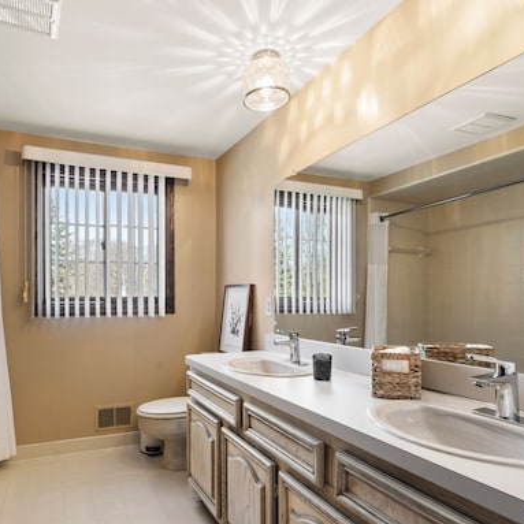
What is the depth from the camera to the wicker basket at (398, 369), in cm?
142.2
